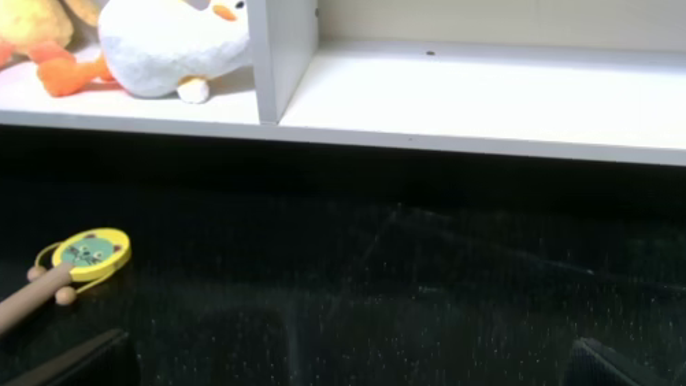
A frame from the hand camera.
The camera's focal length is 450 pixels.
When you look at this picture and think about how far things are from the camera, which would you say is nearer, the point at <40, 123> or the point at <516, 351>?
Between the point at <40, 123> and the point at <516, 351>, the lens is nearest to the point at <516, 351>.
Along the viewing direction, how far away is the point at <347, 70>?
The point at <347, 70> has a depth from the camera of 15.4 in.
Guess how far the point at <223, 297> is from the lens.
The point at <223, 297> has a depth from the camera of 11.9 in.
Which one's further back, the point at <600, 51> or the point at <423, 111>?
Given the point at <600, 51> and the point at <423, 111>, the farther one from the lens is the point at <600, 51>.
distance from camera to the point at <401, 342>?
The depth of the point at <401, 342> is 10.7 in.
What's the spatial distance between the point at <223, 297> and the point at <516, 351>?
The vector from the point at <223, 297> to the point at <516, 351> has a length of 7.5 in.
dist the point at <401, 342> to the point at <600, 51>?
The segment joining the point at <401, 342> and the point at <600, 51> has a length of 13.8 in.
